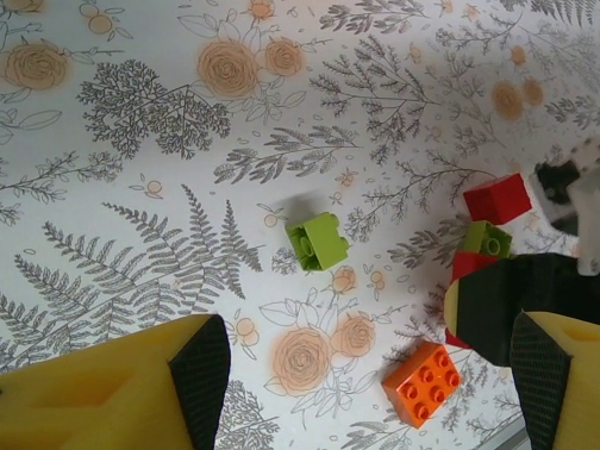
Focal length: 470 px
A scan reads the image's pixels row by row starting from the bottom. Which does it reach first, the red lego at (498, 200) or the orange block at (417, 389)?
the orange block
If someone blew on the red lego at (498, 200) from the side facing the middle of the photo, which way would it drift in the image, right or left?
right
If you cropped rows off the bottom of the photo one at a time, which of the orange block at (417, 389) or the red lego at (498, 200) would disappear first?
the orange block
